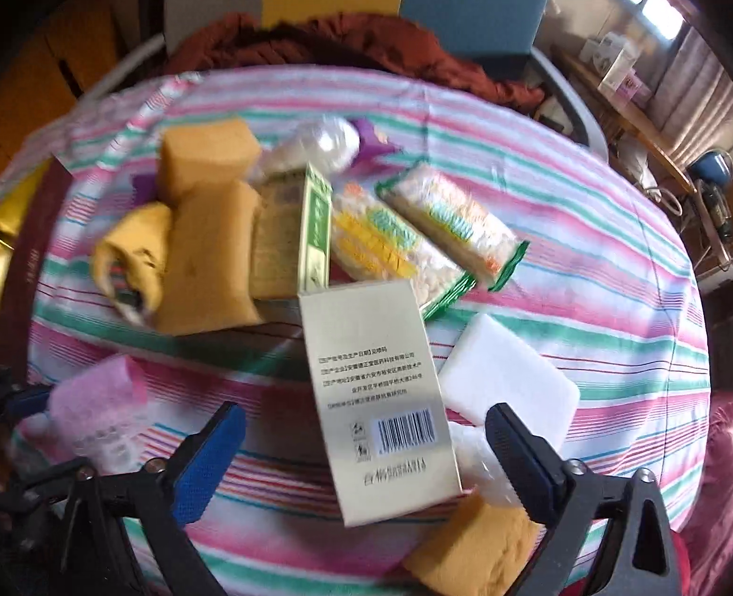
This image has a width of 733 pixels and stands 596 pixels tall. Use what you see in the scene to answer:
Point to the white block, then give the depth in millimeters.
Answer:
(508, 381), 145 millimeters

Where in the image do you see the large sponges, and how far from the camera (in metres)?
(206, 254), 0.119 metres

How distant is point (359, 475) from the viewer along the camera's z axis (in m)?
0.09

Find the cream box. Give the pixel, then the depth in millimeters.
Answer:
(381, 395), 106 millimeters

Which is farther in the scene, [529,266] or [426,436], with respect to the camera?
[529,266]

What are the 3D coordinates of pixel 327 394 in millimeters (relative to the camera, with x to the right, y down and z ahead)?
(-14, 36, 104)

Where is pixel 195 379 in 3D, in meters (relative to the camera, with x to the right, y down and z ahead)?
(-0.099, 0.046, 0.143)

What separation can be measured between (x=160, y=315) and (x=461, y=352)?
15.8 cm

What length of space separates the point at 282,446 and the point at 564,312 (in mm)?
218

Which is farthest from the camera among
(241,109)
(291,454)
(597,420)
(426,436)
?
(241,109)

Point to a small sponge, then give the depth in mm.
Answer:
(475, 551), 92 mm

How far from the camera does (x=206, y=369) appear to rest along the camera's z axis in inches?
5.74

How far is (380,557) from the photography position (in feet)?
0.38

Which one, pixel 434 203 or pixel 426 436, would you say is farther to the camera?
pixel 434 203

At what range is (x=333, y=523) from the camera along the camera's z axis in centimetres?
12.2

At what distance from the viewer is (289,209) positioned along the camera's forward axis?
0.14 metres

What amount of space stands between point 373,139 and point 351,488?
0.22 meters

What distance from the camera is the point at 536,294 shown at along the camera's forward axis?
19.0 cm

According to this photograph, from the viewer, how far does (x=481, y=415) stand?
0.454ft

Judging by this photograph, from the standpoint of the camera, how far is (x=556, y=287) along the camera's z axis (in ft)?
0.64

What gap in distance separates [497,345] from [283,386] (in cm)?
12.2
